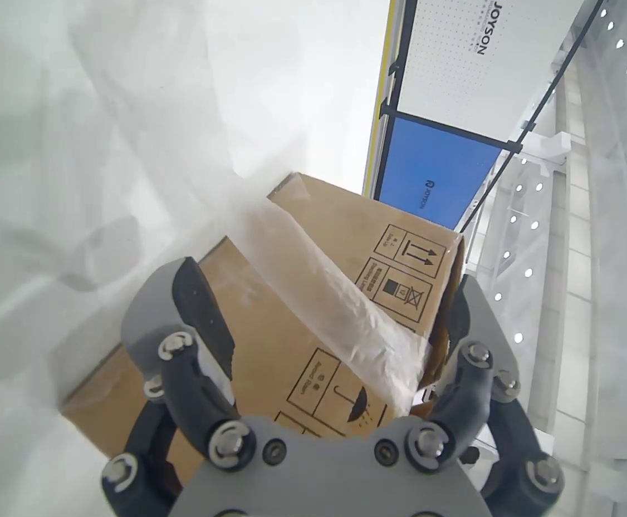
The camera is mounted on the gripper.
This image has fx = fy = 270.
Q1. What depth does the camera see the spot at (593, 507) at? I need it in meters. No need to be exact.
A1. 2.84 m.

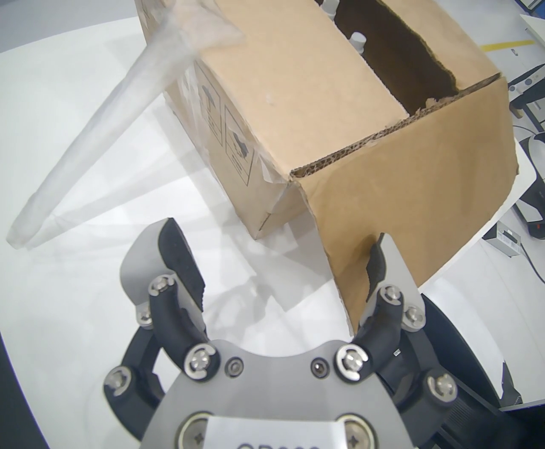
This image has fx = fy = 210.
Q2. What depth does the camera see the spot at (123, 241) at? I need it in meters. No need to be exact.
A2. 0.22 m.

